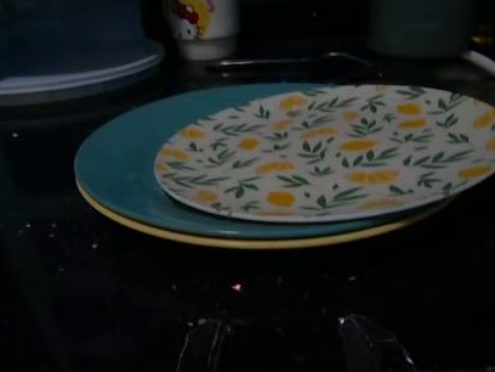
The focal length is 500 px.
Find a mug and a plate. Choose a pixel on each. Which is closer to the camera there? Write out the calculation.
Mug: pixel (199, 5), depth ≈ 54.2 cm
Plate: pixel (337, 153), depth ≈ 28.4 cm
Depths: 28.4 < 54.2
Closer to the camera: plate
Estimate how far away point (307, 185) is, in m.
0.25
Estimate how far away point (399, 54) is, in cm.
54.0
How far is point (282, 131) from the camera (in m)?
0.32
